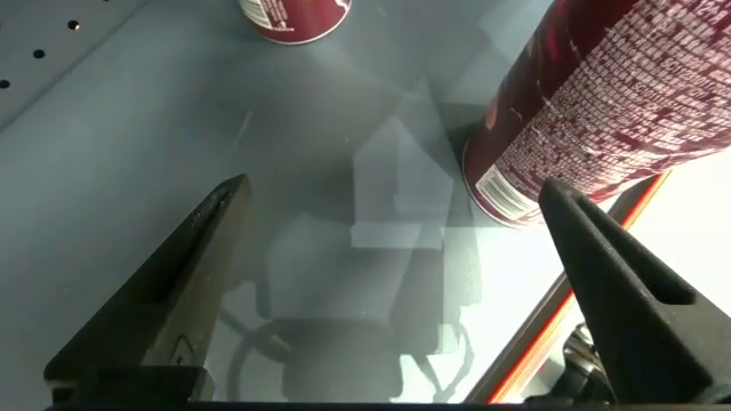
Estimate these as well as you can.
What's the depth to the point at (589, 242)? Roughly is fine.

Approximately 10 cm.

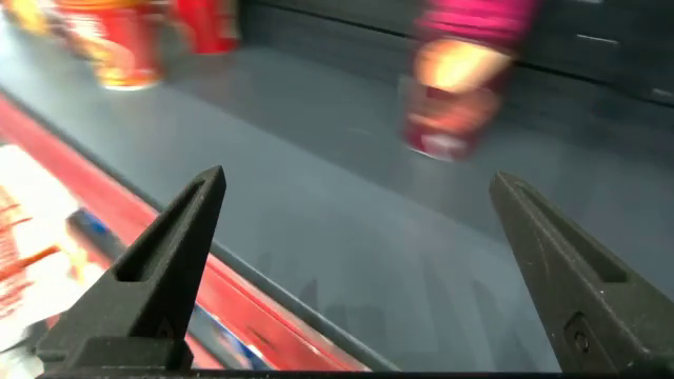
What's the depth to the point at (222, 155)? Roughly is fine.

Approximately 32 cm.

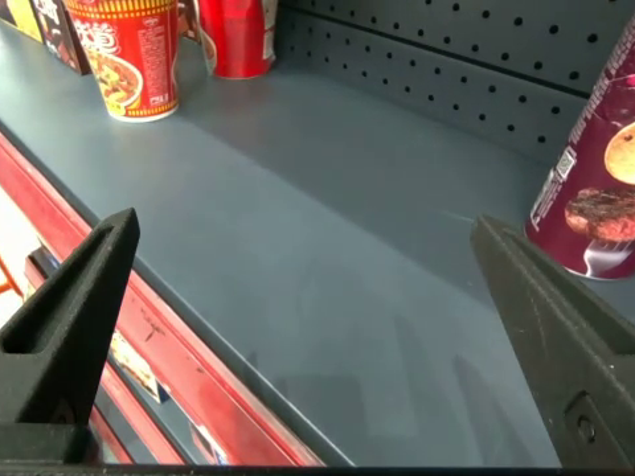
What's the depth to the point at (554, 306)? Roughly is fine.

Approximately 9 cm.

